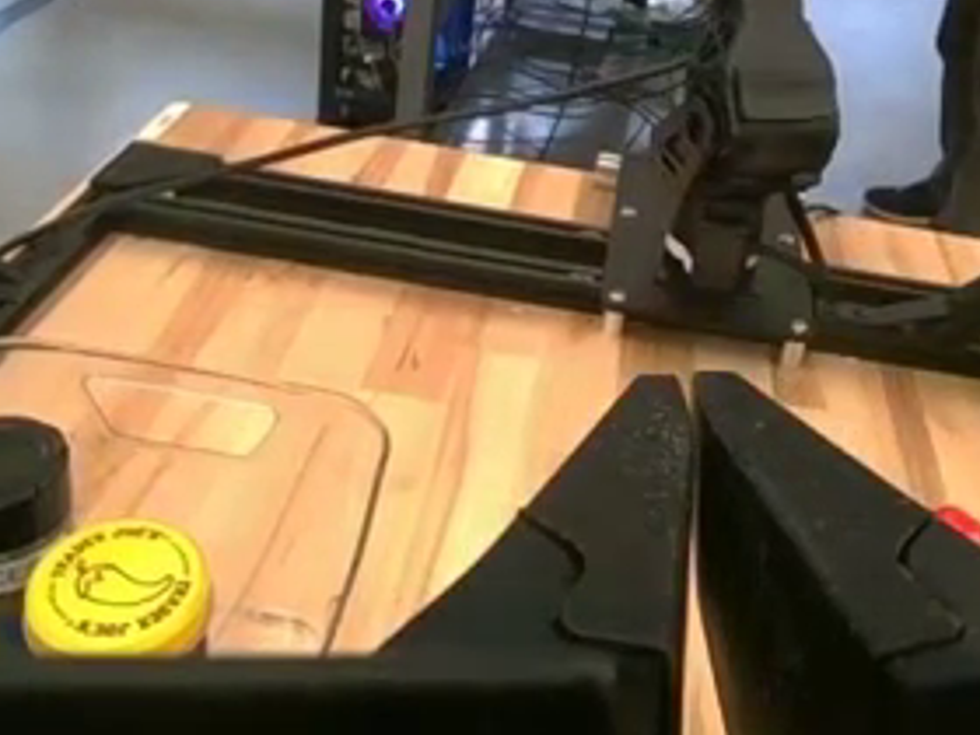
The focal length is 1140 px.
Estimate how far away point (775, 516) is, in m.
0.076
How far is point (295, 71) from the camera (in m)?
3.056
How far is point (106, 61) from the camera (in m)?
2.947
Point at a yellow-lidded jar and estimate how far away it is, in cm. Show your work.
Pixel: (117, 582)
Endpoints: (29, 588), (211, 588)
Size in the image = 211 - 29 = 182 px
Physical size: about 4.8 cm
Distance = focal length * physical size / size in the image = 1140 * 4.8 / 182 = 30.1 cm
